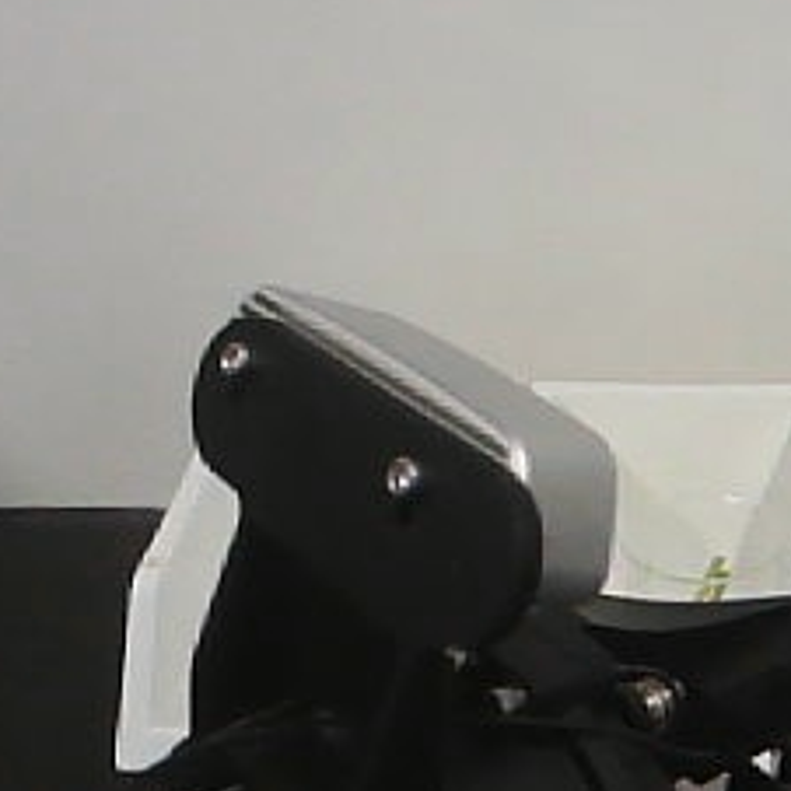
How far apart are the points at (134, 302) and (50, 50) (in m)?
0.143
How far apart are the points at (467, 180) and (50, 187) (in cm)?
22.3
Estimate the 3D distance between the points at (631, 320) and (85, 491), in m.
0.333
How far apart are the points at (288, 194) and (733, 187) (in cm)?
23.7
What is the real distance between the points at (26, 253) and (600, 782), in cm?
76.8
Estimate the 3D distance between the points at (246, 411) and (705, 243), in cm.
68.6
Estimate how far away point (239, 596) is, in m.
0.252
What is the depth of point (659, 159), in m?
0.913
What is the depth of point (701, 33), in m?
0.882
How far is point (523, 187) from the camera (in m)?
0.922
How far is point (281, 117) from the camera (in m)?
0.900
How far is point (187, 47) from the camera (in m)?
0.883
